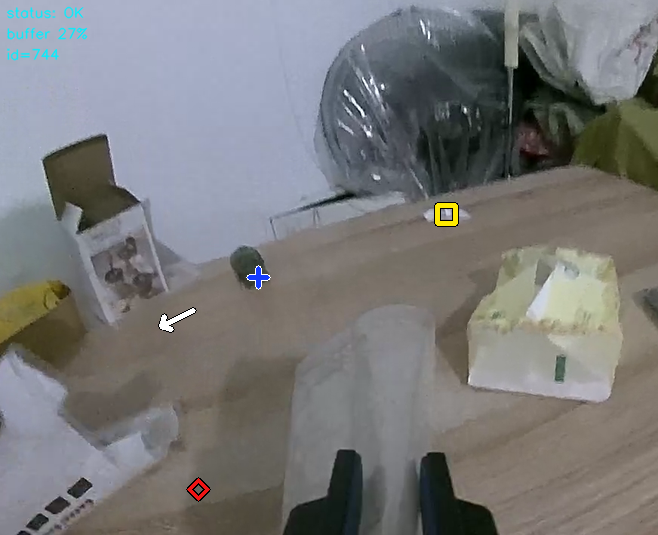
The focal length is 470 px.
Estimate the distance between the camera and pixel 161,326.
About 48.5 cm.
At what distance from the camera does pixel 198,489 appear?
About 25.5 cm.
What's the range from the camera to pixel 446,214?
About 55.4 cm.
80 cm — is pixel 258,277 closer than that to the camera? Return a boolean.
True
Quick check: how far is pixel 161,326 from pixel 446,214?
About 36.0 cm.
